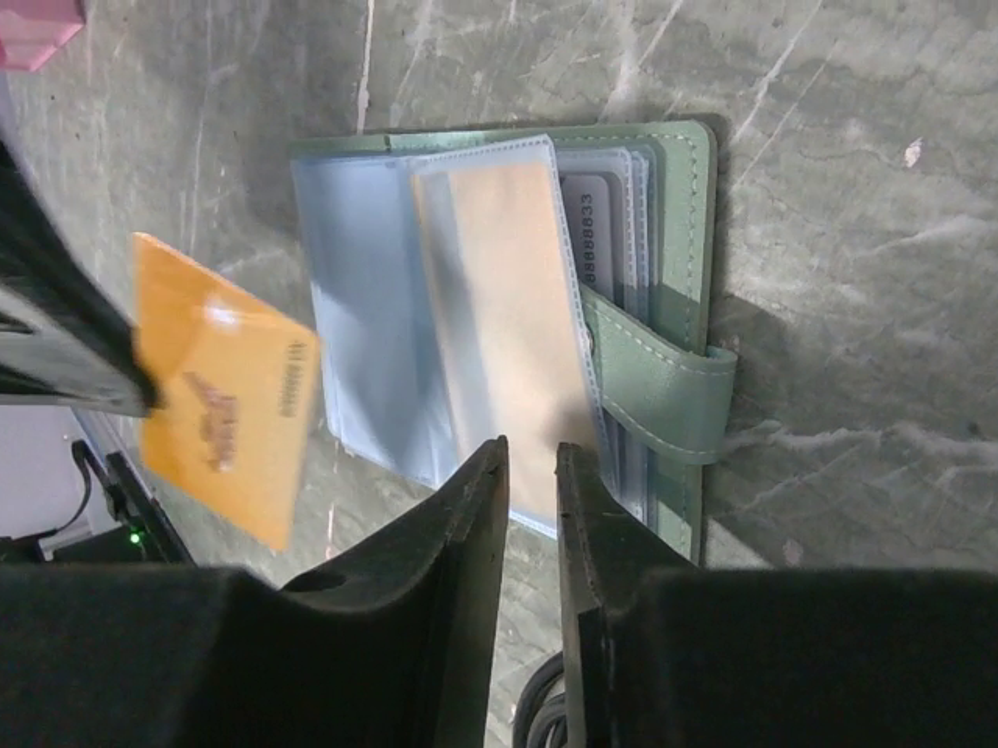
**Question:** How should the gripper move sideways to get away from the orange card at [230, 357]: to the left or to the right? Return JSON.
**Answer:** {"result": "right"}

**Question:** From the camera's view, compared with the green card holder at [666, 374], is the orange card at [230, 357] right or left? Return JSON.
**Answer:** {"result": "left"}

